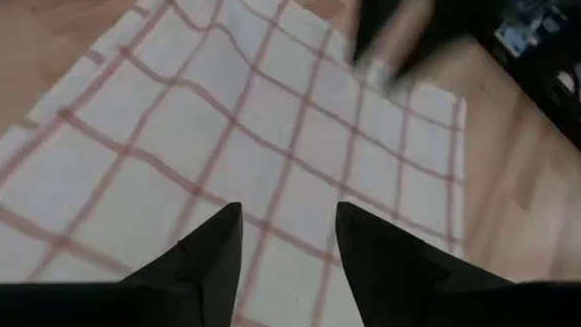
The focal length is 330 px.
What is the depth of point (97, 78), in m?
0.237
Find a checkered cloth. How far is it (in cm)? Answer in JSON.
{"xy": [212, 109], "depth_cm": 26.6}
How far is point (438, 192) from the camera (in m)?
0.334
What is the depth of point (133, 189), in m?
0.216
